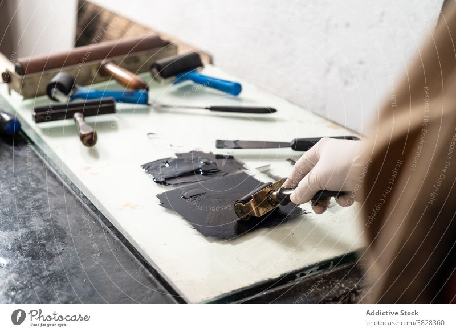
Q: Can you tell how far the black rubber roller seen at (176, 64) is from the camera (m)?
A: 1.67 m
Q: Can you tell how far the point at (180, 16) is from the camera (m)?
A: 2.05 m
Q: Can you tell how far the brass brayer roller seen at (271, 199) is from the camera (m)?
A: 1.22 m
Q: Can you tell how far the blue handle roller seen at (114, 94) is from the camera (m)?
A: 1.58 m
